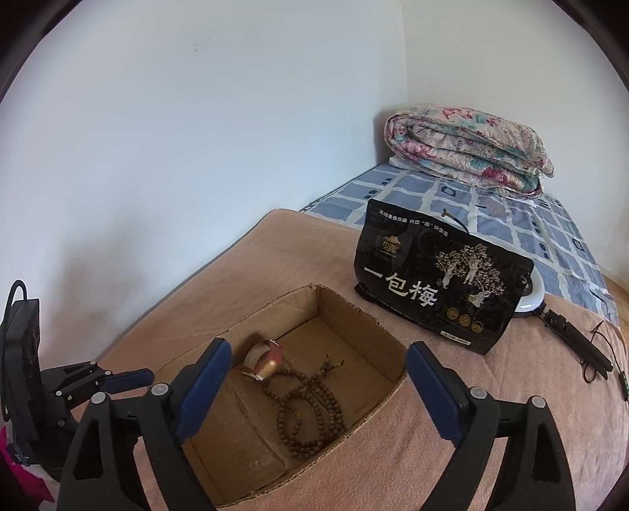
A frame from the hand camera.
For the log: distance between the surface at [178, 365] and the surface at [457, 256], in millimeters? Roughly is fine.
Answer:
355
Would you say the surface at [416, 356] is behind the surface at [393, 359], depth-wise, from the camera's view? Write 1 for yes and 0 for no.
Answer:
0
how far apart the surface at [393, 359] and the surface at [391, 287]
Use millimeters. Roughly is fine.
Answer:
107
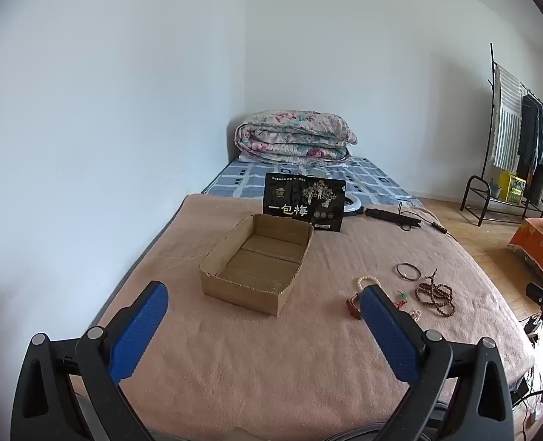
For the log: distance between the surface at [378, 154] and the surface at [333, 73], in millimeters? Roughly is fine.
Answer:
776
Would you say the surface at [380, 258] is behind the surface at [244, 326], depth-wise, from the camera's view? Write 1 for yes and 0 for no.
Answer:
1
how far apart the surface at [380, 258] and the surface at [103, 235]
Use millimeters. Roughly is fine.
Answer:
649
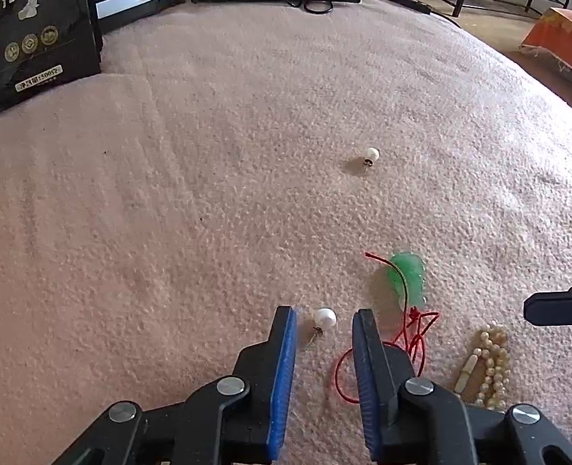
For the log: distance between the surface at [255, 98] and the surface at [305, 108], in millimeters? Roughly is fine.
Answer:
36
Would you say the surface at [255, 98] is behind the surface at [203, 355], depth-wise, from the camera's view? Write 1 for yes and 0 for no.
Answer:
1
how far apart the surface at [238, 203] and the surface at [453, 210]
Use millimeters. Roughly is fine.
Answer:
117
